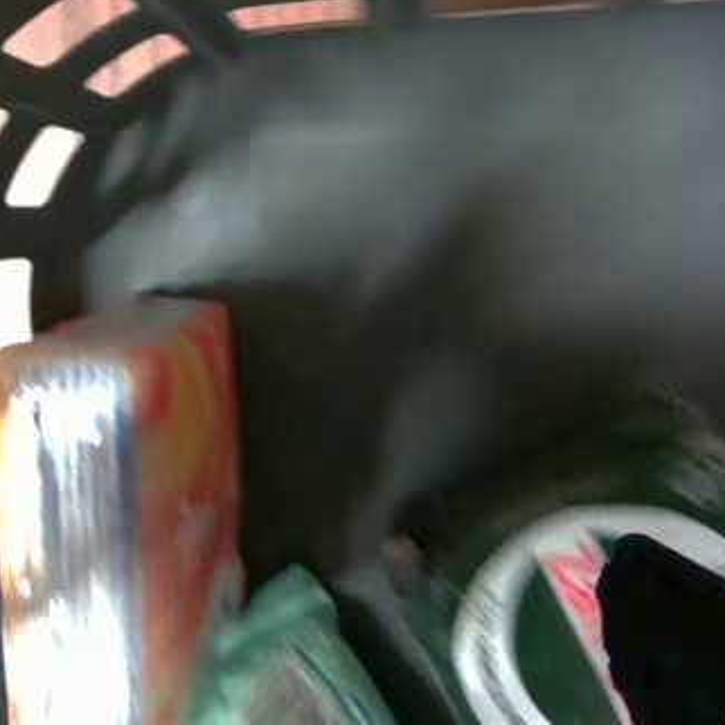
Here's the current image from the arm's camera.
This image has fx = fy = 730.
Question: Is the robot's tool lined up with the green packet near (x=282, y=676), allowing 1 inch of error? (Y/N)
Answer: N

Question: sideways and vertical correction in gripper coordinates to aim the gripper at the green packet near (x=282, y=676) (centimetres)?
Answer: right by 0.6 centimetres; down by 5.8 centimetres

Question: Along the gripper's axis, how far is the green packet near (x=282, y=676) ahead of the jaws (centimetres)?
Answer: 3.1 centimetres

